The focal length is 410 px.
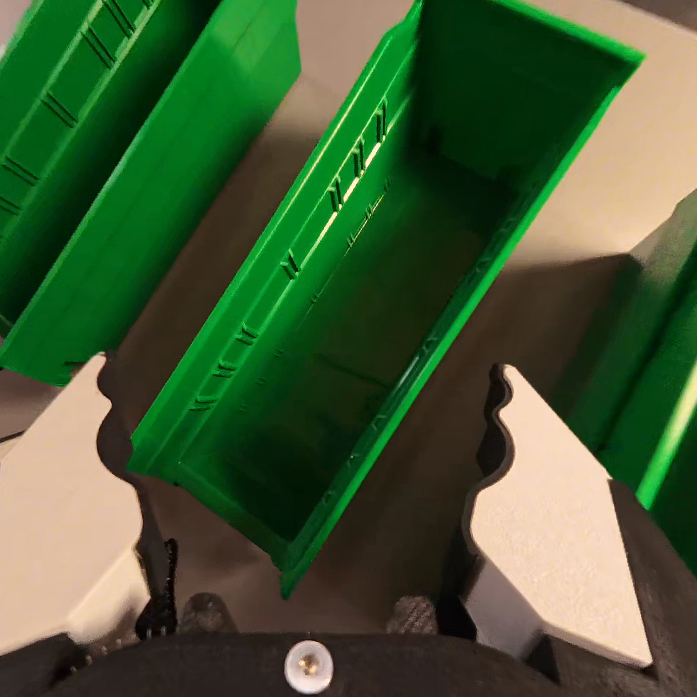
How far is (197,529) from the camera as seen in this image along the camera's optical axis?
0.277 metres

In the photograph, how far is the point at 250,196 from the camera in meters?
0.312

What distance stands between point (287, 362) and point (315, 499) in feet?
0.322

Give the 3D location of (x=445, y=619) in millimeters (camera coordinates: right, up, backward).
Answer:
(57, -162, -234)

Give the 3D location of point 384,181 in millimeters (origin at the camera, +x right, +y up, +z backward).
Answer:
(22, 111, -292)

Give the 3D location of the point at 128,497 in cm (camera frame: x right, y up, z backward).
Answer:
(-4.2, -2.8, -7.0)

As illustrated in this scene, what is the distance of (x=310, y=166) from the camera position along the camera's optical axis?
0.199 metres

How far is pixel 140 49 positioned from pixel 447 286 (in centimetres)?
26.3

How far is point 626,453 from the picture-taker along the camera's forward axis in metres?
0.151

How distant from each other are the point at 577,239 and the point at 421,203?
103 millimetres

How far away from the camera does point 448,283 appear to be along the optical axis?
290 mm

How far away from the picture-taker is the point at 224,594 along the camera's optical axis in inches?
10.56

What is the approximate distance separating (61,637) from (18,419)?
0.338 meters

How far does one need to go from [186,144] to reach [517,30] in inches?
7.01

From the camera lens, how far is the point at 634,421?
0.521ft

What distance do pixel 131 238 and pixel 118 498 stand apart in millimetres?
219

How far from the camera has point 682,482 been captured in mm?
240

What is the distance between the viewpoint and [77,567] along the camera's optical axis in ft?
0.190
